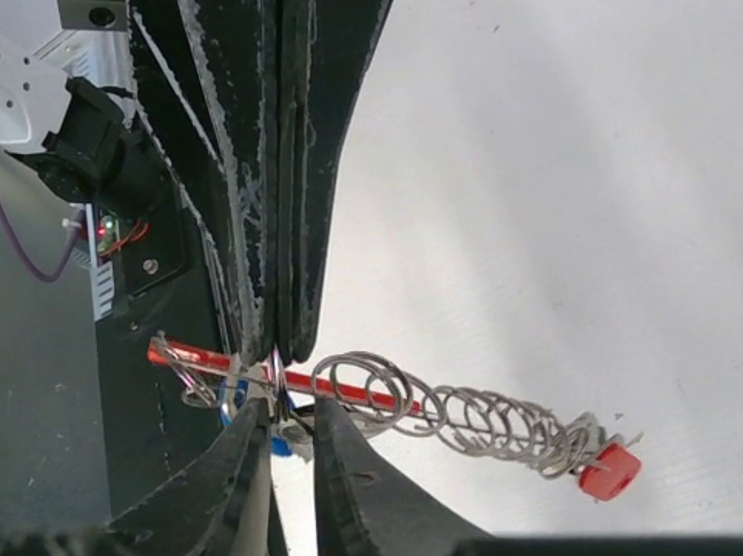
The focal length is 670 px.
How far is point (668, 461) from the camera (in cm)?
36.8
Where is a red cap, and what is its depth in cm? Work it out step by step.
Pixel: (609, 473)
Opposite edges: (588, 494), (629, 453)
Span in the image = sqrt((629 - 588)**2 + (494 - 453)**2) = 58 px
Physical span ~ 3.3 cm
Depth = focal length * physical span / span in the image = 670 * 3.3 / 58 = 38.1 cm
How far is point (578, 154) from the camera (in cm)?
44.4
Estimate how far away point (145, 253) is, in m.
0.617
